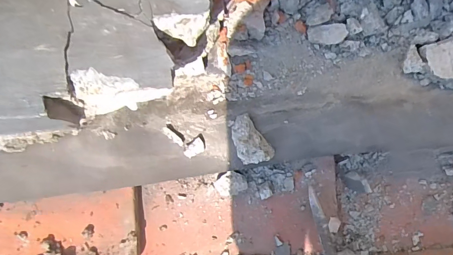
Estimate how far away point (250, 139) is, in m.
0.309
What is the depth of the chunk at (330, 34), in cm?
34.2
